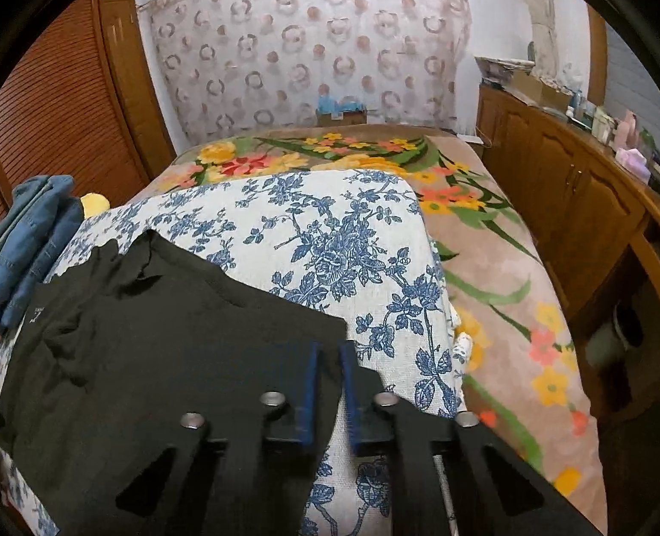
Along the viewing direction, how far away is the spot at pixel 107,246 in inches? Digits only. 8.4
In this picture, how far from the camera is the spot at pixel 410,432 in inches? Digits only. 2.4
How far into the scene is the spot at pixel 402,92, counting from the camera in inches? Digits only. 58.2
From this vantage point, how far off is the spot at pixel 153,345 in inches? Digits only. 5.1
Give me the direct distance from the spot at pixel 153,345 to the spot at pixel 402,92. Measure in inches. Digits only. 76.1
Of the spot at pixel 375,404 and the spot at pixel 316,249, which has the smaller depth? spot at pixel 375,404
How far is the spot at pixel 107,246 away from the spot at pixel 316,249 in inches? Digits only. 9.2
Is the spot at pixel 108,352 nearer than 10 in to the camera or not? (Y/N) Y
